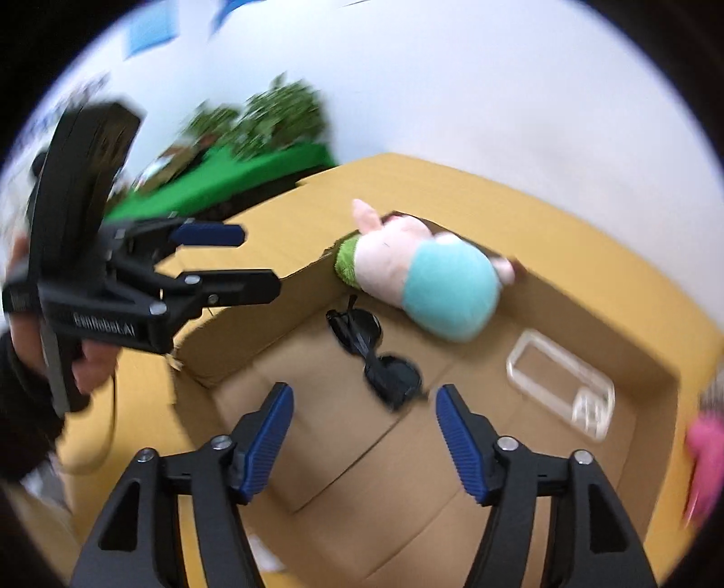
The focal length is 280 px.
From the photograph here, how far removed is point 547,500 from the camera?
0.584 ft

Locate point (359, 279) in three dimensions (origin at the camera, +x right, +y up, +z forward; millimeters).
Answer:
(-5, 39, 321)

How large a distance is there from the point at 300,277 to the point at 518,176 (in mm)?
682

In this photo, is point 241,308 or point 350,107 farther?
point 350,107

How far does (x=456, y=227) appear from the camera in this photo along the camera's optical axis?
19.82 inches

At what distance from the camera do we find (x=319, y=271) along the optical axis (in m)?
0.34

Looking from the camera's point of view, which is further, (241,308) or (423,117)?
(423,117)

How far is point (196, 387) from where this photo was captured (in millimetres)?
259

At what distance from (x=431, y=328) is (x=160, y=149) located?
2407 mm

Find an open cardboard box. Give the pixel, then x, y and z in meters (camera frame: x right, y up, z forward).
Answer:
[581,332], at (0.251, -0.022, 0.250)

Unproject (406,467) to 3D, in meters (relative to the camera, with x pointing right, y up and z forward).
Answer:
(0.039, -0.142, 0.225)

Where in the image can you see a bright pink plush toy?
[706, 452]

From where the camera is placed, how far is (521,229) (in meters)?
0.50

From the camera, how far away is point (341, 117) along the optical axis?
0.94 metres

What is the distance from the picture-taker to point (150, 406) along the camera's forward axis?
0.27 metres

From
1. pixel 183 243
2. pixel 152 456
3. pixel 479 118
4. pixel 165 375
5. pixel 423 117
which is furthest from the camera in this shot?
pixel 423 117

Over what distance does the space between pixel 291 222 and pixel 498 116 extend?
62.1cm

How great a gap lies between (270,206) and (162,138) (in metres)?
1.90

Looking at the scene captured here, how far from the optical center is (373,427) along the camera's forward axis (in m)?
0.25

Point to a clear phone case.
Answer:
[561, 385]
